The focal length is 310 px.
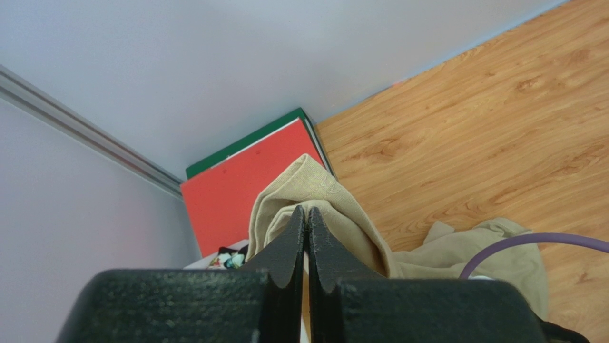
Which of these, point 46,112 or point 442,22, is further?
point 442,22

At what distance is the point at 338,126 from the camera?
0.739 m

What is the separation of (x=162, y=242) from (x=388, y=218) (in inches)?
18.97

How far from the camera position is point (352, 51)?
2.062 ft

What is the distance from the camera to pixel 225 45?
536 mm

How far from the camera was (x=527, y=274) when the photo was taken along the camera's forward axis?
456mm

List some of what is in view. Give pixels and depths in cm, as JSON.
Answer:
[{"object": "t-shirt", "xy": [343, 207], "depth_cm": 15.8}]

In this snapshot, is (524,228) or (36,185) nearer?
(36,185)

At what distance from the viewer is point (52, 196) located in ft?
1.570

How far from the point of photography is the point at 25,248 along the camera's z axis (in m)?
0.413

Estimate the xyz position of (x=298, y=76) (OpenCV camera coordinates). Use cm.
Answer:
(-2.2, -20.2, 63.7)

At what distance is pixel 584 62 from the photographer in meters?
0.602

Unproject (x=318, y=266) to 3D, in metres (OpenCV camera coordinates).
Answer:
(0.002, 0.023, 0.079)

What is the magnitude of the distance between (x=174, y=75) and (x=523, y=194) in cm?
65.2

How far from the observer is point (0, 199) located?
1.350ft

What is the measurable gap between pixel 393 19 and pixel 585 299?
0.559 meters

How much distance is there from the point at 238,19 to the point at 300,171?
451mm

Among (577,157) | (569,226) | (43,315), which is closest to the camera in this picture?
(43,315)
